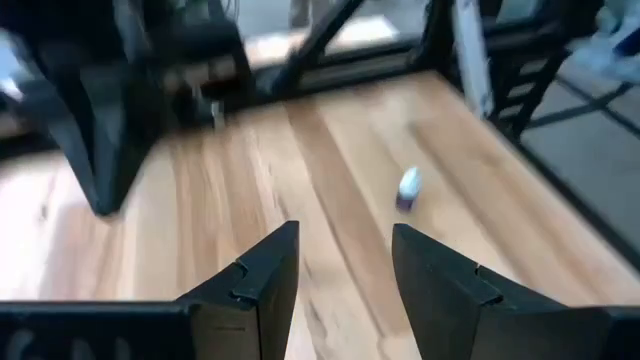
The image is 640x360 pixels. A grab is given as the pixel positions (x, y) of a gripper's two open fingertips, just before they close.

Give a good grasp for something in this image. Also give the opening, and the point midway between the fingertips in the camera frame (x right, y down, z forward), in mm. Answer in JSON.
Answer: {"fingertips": [[386, 192], [427, 204]], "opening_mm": 40, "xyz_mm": [80, 14, 308]}

